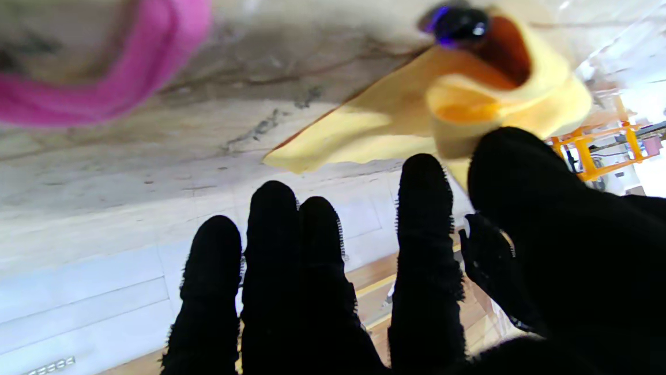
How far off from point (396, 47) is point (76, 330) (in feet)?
1.32

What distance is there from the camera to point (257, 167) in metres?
0.14

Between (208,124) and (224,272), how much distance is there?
0.05m

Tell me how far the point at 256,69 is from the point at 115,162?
2.39 inches

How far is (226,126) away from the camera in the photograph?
90mm

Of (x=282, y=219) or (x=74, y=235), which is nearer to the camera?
(x=282, y=219)

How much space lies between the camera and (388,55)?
7.3 centimetres

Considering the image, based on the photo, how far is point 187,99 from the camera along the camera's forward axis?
0.07 meters

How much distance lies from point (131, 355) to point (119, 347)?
0.01 m

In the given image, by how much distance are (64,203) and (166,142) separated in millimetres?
66

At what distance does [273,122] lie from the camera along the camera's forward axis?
9.4 cm

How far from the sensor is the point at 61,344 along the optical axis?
0.992ft

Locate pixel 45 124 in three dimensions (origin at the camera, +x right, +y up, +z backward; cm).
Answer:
(-5.6, 1.2, -6.1)

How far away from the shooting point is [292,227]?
0.11 m

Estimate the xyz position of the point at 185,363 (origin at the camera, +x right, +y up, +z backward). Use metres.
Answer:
(-0.043, -0.052, -0.091)

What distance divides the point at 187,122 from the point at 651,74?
8.87 inches

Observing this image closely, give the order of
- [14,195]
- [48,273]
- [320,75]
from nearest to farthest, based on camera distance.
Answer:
[320,75]
[14,195]
[48,273]

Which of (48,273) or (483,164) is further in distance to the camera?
(48,273)

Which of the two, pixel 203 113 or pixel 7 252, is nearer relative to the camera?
pixel 203 113

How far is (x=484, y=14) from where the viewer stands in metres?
0.07

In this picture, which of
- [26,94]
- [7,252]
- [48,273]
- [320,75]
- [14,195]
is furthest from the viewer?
[48,273]

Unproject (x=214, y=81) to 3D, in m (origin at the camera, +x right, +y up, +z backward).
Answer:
(-0.024, 0.022, -0.065)

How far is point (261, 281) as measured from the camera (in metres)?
0.11
